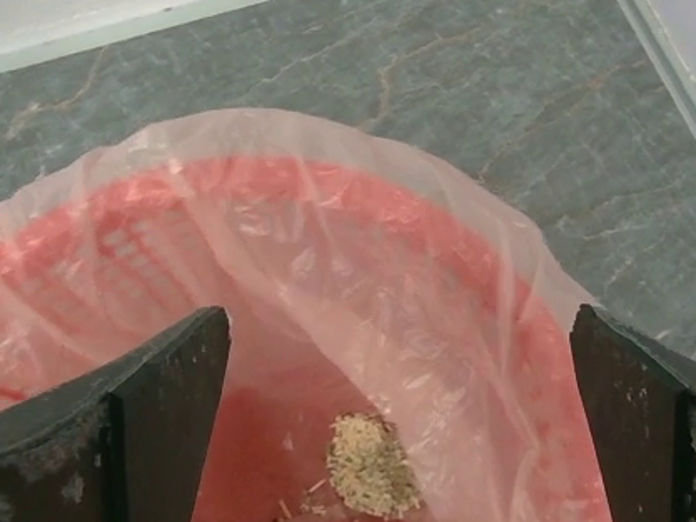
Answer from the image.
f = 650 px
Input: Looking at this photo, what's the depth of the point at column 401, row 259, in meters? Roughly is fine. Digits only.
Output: 0.24
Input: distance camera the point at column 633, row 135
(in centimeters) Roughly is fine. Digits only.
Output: 47
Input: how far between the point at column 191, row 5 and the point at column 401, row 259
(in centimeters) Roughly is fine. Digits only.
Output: 42
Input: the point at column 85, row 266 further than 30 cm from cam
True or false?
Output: false
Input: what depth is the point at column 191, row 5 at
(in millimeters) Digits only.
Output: 566
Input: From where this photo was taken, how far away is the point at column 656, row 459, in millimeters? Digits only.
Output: 98
